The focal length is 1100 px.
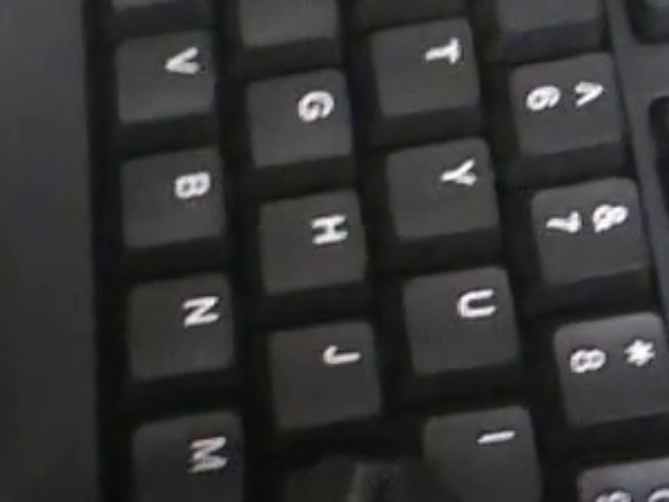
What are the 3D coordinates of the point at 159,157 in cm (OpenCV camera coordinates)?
(-2.5, -1.3, 15.9)

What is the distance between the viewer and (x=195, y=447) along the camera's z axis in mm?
144

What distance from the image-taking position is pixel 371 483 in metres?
0.107

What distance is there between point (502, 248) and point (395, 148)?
0.021 meters

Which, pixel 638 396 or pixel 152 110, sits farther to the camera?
pixel 152 110

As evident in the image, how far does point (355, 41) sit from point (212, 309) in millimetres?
46

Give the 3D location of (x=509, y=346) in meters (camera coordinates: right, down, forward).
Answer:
(0.023, 0.013, 0.144)

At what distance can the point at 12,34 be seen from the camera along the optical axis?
0.168 metres

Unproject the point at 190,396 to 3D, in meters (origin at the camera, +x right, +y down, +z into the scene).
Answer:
(-0.019, 0.019, 0.147)

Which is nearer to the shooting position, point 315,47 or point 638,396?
point 638,396

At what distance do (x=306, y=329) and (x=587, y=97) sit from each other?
51 millimetres

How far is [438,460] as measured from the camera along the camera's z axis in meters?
0.140

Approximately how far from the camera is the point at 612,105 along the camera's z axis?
0.504ft

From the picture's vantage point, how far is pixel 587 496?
0.137 metres

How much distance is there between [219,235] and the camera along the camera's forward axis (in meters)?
0.154

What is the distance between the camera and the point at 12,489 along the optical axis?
0.147 metres

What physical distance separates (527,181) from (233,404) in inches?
2.01

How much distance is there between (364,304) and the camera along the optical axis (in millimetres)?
149

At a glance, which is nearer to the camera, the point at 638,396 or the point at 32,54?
the point at 638,396

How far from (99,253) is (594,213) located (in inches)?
2.72
